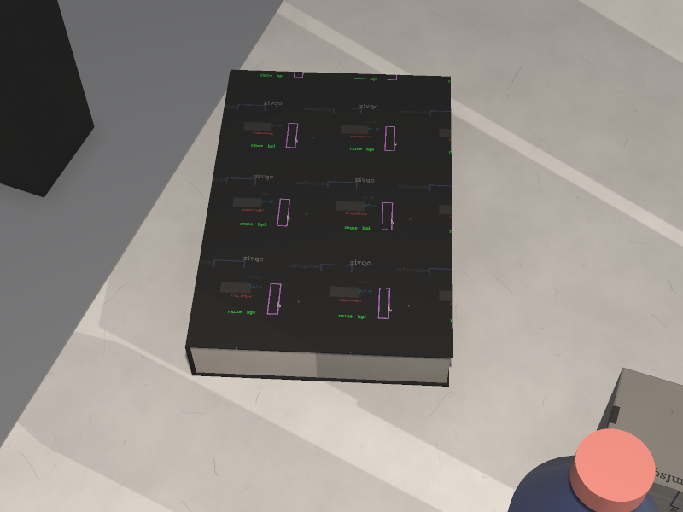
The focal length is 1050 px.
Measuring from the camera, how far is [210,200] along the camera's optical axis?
0.70 metres

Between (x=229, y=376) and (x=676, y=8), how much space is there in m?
0.48

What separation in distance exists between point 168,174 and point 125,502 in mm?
1194

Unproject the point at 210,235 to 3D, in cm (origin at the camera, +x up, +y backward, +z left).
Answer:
(1.3, -68.0, 8.5)

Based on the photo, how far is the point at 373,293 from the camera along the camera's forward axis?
2.141 feet

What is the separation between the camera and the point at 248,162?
2.348ft

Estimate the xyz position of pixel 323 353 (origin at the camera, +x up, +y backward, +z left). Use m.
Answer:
(-0.059, -0.633, 0.011)

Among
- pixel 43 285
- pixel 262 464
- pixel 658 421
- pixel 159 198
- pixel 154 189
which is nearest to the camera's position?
pixel 658 421

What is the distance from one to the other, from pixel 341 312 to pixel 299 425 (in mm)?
73

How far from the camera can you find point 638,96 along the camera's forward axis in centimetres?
79.7

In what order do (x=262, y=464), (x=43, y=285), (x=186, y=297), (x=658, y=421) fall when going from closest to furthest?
(x=658, y=421), (x=262, y=464), (x=186, y=297), (x=43, y=285)

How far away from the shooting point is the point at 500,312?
2.248 feet

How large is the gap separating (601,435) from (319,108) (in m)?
0.40

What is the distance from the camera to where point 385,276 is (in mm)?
660

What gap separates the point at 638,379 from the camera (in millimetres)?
568

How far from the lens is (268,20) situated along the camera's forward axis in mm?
1980

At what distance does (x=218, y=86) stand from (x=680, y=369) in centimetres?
134.7

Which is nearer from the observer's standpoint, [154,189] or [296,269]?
[296,269]

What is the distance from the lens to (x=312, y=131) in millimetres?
732

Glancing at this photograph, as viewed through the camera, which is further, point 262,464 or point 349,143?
point 349,143

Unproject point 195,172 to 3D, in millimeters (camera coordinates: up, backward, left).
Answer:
(60, -757, 105)

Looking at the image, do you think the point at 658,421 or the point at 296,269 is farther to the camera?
the point at 296,269

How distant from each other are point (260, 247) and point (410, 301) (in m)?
0.10
